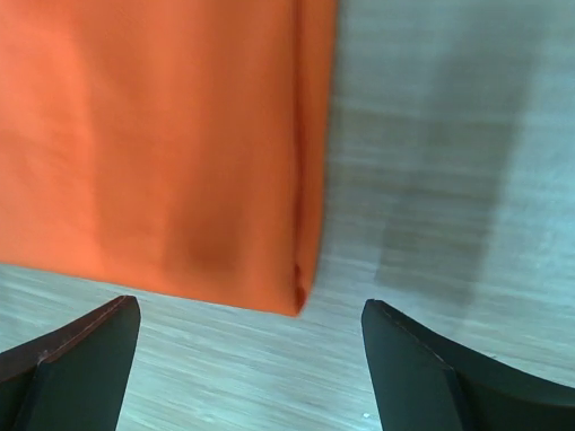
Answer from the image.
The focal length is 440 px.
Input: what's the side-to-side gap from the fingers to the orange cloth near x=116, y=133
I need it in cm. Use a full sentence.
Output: Centering the tool tip on the orange cloth near x=116, y=133 calls for a sideways translation of 4.7 cm to the left.
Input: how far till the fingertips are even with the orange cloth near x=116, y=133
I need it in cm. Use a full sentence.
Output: The along-axis distance from the fingertips to the orange cloth near x=116, y=133 works out to 5.0 cm.
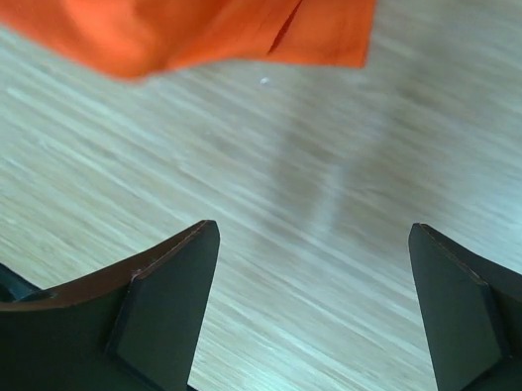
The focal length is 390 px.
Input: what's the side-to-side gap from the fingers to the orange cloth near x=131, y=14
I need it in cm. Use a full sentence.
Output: Centering the tool tip on the orange cloth near x=131, y=14 calls for a sideways translation of 9.9 cm to the left.
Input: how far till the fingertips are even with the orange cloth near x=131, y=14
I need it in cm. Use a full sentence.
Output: The along-axis distance from the fingertips to the orange cloth near x=131, y=14 works out to 12.3 cm.
